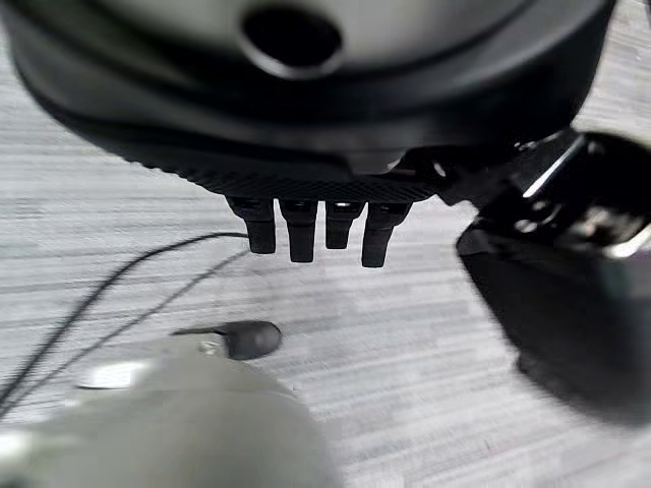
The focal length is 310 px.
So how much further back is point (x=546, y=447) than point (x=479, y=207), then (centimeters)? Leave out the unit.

67.1

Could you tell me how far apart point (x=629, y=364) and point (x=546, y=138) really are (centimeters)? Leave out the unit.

5.8

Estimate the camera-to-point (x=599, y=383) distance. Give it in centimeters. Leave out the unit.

8.1

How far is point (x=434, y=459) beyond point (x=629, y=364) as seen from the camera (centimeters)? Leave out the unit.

58.4

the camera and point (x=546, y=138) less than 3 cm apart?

no

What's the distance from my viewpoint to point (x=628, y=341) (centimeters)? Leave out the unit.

7.2

